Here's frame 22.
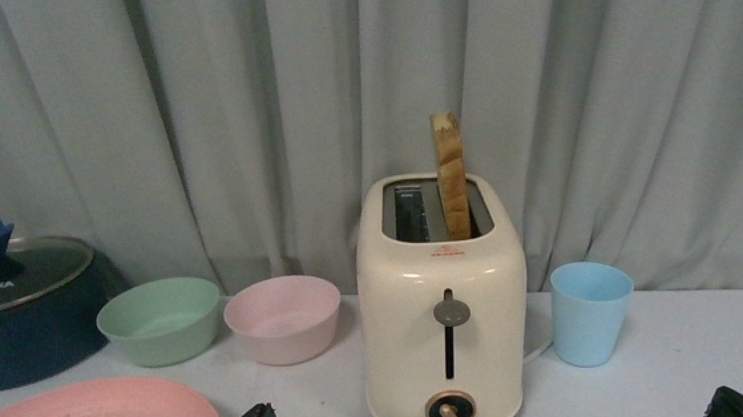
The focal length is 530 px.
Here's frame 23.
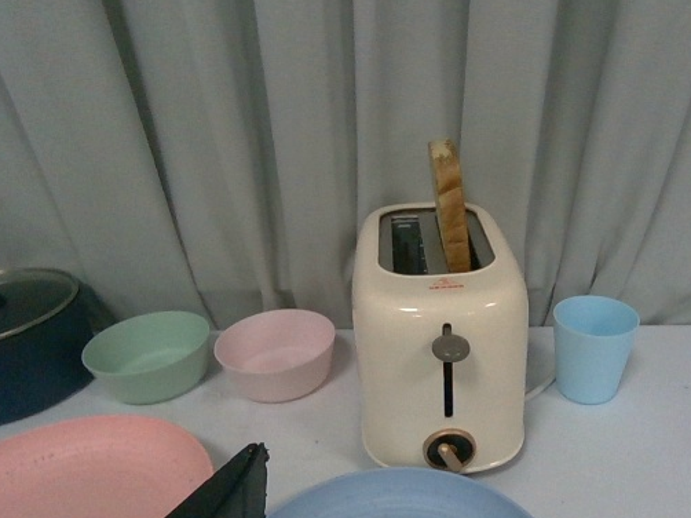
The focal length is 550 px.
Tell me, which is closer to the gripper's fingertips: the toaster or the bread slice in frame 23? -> toaster
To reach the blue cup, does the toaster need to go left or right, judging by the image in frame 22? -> right
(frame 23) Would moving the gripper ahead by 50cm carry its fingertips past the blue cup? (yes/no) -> yes
